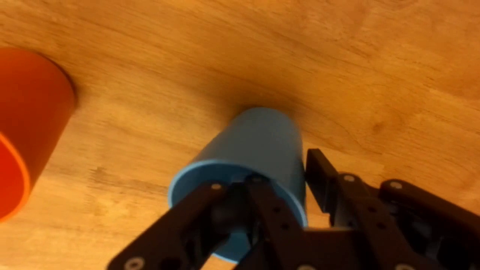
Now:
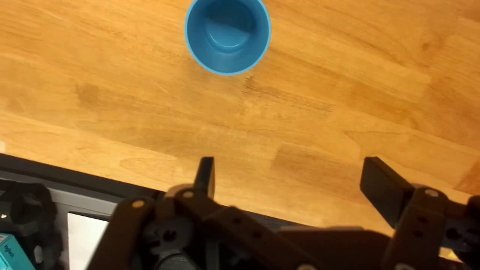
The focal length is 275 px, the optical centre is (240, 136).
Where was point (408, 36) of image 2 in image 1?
[351, 114]
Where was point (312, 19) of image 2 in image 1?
[188, 87]
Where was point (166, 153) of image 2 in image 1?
out of view
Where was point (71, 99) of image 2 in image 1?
out of view
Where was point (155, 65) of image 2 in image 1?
out of view
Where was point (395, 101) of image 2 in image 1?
hidden
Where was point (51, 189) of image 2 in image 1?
out of view
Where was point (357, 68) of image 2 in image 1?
hidden
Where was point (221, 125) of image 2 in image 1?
[67, 229]
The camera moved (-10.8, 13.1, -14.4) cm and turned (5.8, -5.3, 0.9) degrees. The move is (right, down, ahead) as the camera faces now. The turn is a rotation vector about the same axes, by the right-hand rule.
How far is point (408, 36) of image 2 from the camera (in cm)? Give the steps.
In image 1: (351, 114)
Lens distortion: small
Without the rotation = (351, 114) rotated by (-5.8, 5.3, -0.9) degrees = (381, 140)
Disparity in y = 140 - 36 = 104 px
Pixels from centre = 140 - 136 = 4 px
Depth = (focal length * move down - pixels from centre * move ahead) / disparity = (275 * 13.1 - 4 * (-14.4)) / 104 = (3602.5 - (-57.6)) / 104 = 3660.1 / 104 = 35.2 cm
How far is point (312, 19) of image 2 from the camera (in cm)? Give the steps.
In image 1: (188, 87)
Lens distortion: small
Without the rotation = (188, 87) rotated by (-5.8, 5.3, -0.9) degrees = (214, 116)
Disparity in x = 214 - 312 = -98 px
Pixels from centre = 214 - 240 = -26 px
Depth = (focal length * move right - pixels from centre * move ahead) / disparity = (275 * (-10.8) - (-26) * (-14.4)) / (-98) = (-2970 - 374.4) / (-98) = -3344.4 / (-98) = 34.1 cm
